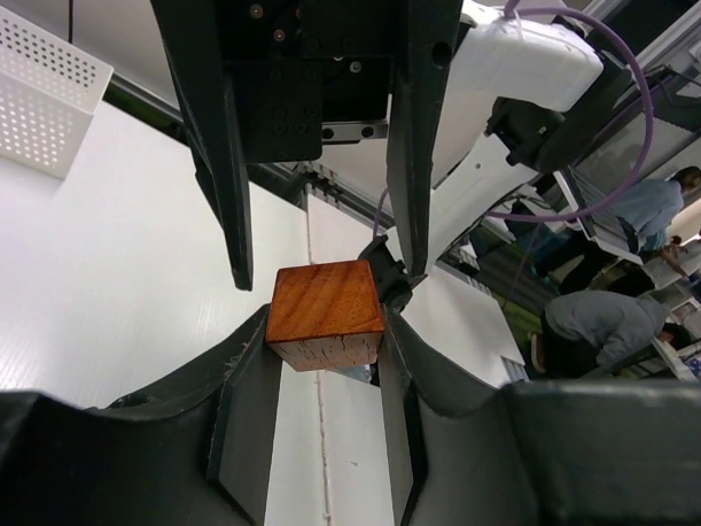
<question>Which is further into the scene, the reddish block near <325, 316> or the surface at <20, 225>?</question>
<answer>The surface at <20, 225></answer>
<question>Guess how far the surface at <587, 352> is from the lens.</question>
<answer>96.9 inches</answer>
<question>Give me the depth of the surface at <427, 6>.</question>
<answer>6.1 inches</answer>
